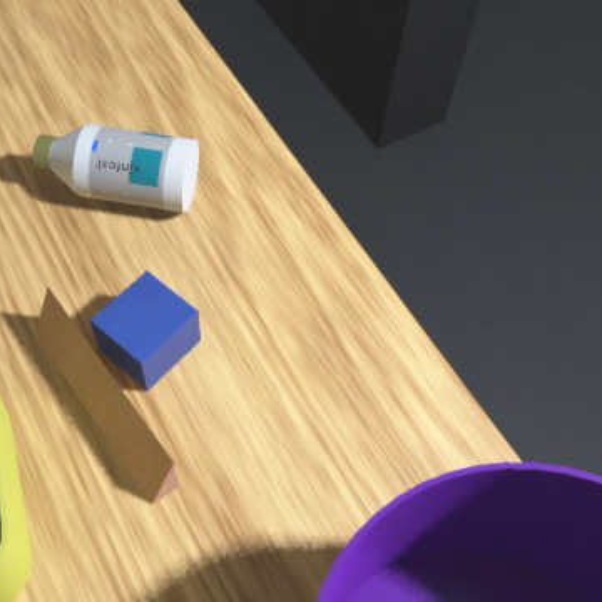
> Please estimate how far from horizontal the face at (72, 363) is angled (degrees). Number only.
65
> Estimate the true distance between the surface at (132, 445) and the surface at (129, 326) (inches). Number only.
3.2
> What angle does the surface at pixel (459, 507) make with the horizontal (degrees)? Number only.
87
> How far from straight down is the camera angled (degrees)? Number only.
31
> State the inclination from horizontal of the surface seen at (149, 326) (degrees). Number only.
0
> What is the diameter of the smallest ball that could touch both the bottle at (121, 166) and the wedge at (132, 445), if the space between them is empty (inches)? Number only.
4.0
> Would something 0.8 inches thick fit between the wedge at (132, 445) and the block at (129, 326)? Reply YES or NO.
NO
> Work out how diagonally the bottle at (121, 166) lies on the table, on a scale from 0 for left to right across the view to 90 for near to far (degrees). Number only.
9
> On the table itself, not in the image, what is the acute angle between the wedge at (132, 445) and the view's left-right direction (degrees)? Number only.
52
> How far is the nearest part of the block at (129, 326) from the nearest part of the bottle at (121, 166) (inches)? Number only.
2.8
